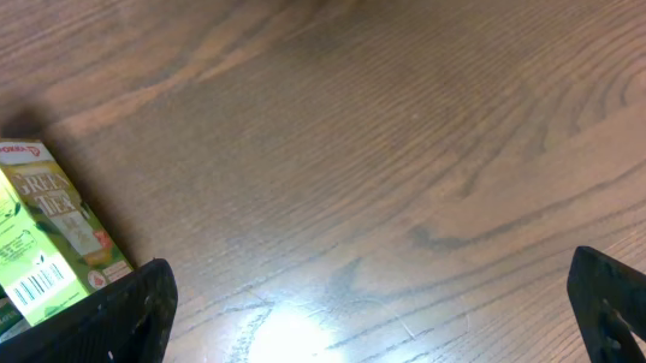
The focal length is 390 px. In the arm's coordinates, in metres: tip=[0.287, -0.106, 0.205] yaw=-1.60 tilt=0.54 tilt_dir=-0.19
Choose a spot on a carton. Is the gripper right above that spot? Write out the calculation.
Carton: at (35, 232)
Going straight down, the gripper lands at: (337, 216)
Error right in the picture ≈ -0.185 m
Error up in the picture ≈ -0.006 m
Picture right, in the arm's axes = (cos(yaw), sin(yaw)) = (cos(-1.60), sin(-1.60)) = (-0.029, -1.000)
Picture up, in the arm's axes = (-sin(yaw), cos(yaw)) = (1.000, -0.029)
Move = error right * picture right + error up * picture up = -0.185 * (-0.029, -1.000) + (-0.006) * (1.000, -0.029) = (-0.001, 0.185) m
New position = tip + move = (0.287, -0.106) + (-0.001, 0.185) = (0.286, 0.079) m
Length of the move = sqrt((-0.001)^2 + 0.185^2) = 0.185 m
Lined up (within 0.02 m)? 0.185 >= 0.02, so no
